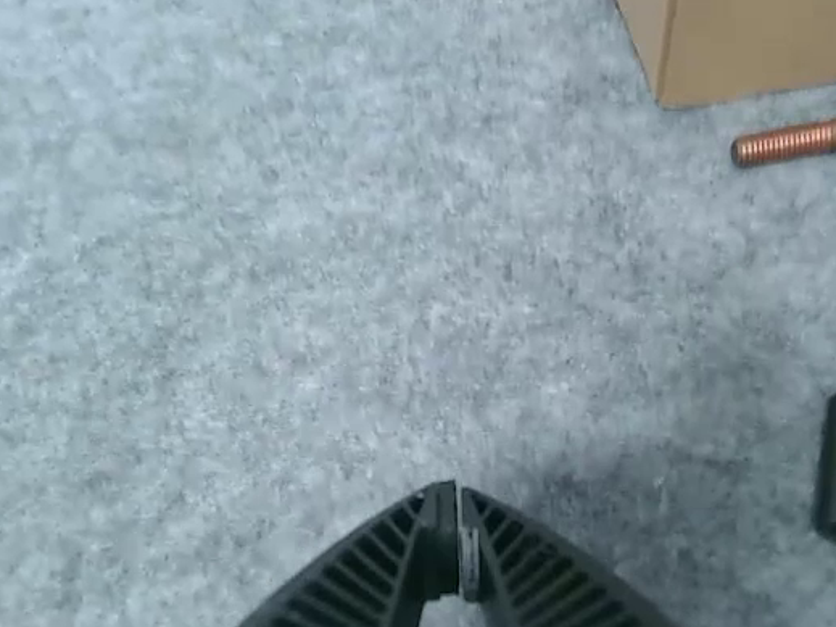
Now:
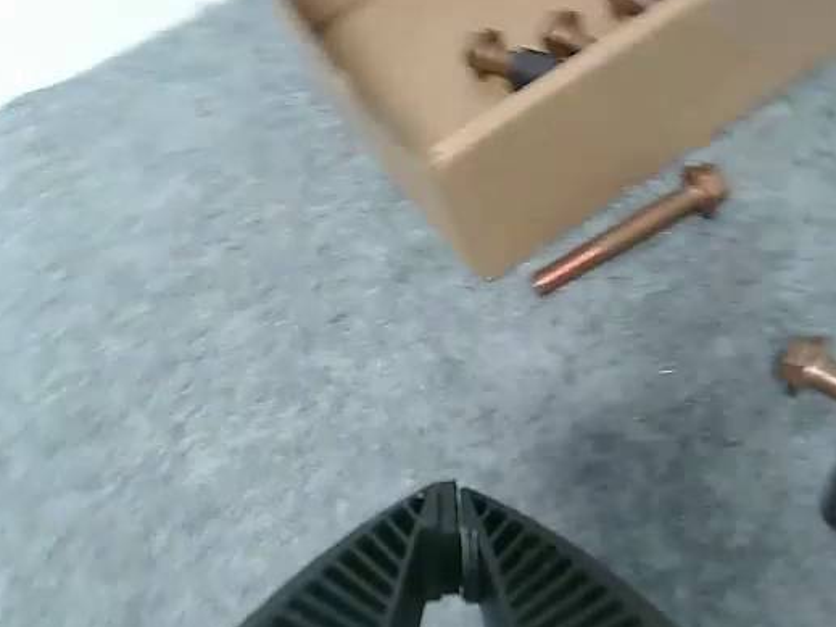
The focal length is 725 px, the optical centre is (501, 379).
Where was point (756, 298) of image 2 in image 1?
out of view
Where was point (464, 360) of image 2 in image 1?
[626, 206]
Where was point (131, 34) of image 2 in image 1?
out of view
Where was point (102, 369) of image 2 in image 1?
[205, 89]
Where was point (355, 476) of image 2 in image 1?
[461, 287]
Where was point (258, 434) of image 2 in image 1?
[362, 209]
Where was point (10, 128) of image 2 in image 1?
out of view
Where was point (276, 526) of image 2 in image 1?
[353, 310]
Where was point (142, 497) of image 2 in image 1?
[209, 231]
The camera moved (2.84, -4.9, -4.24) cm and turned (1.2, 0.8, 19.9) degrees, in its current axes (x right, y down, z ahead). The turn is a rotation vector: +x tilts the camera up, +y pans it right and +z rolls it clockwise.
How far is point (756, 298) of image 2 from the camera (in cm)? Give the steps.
Same point in image 1: out of view, so can't triangulate
Depth: about 24.6 cm
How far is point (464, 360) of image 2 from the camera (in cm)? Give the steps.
Same point in image 1: (626, 206)
Lens distortion: small
Corrected for the turn = (626, 206) rotated by (-1.2, -0.8, -19.9) degrees = (552, 192)
Shift in y = 192 - 360 = -168 px
Pixels from centre = 192 - 379 = -187 px
Depth = (focal length * move down - pixels from centre * move ahead) / shift = (725 * (-4.9) - (-187) * (-4.24)) / (-168) = (-3552.5 - 792.88) / (-168) = -4345.38 / (-168) = 25.9 cm
